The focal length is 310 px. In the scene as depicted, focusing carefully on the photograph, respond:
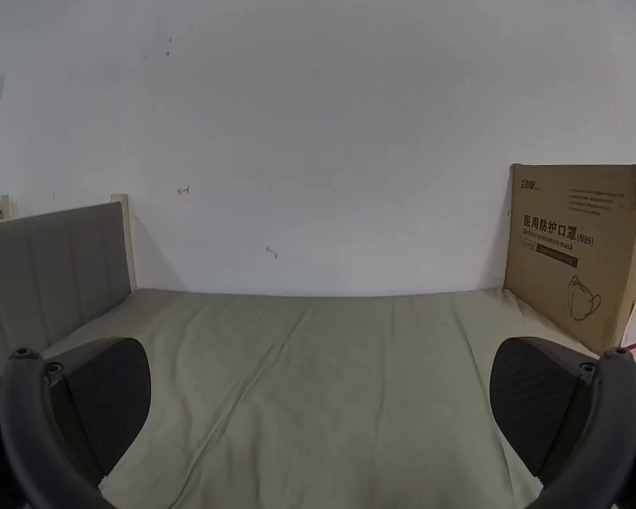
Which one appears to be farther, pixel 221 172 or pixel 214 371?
pixel 221 172

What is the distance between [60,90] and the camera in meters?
0.93

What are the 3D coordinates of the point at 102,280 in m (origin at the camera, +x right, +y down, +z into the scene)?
(-0.739, 0.121, 0.899)

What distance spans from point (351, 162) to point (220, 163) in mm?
465

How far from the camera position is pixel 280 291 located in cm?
113.7

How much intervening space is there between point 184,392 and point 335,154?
0.85 m

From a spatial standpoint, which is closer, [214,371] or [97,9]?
[214,371]

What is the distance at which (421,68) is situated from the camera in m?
0.93

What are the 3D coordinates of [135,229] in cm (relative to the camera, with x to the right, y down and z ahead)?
(-73.0, -7.3, 108.8)

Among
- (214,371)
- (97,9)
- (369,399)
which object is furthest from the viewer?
(97,9)

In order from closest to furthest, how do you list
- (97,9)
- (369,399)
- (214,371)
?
(369,399) → (214,371) → (97,9)

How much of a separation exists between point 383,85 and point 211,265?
917 mm

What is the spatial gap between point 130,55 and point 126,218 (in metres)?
0.67

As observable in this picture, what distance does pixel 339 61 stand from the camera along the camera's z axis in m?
0.93

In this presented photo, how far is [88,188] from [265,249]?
2.700 feet

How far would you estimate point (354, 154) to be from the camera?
3.313ft

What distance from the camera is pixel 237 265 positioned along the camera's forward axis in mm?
1115

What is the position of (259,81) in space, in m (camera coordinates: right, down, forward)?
(-0.212, -0.603, 0.946)

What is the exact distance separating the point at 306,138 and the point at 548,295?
98.8 centimetres

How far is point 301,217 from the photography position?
3.500 feet

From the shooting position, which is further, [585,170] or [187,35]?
[187,35]

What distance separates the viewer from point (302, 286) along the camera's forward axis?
3.709 ft

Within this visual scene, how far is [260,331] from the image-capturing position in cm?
86.4
